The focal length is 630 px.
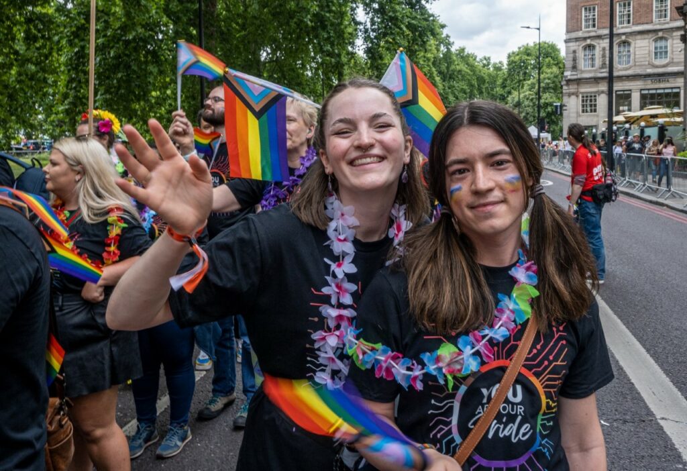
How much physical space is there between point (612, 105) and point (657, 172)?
422 centimetres

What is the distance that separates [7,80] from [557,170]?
2864cm

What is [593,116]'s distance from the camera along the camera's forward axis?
58.8 meters

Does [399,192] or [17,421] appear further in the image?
[399,192]

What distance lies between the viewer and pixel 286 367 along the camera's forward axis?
1881mm

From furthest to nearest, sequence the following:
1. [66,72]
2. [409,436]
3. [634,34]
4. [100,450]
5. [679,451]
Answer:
[634,34], [66,72], [679,451], [100,450], [409,436]

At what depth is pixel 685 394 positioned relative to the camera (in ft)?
14.8

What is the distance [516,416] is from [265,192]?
2.42m

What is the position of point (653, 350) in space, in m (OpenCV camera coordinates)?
(2.66, 0.99, 5.44)

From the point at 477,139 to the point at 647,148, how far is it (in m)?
25.2

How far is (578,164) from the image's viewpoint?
320 inches

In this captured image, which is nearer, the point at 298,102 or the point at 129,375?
the point at 129,375

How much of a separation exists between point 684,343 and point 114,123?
5.53 meters

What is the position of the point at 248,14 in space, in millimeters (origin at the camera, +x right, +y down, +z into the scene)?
(-2793, -6504, 18672)

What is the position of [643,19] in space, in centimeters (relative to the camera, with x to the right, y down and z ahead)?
(2546, -1833, 5394)

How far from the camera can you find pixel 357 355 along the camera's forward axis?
1.65m

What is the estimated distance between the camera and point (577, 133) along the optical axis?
844cm

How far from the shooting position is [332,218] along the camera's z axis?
2.01m

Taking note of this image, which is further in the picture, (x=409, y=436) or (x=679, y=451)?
(x=679, y=451)

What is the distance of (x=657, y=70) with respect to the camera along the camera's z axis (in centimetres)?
5378

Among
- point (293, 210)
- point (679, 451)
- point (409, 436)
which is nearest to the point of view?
point (409, 436)

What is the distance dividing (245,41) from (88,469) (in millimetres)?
17633

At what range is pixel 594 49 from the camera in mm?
57406
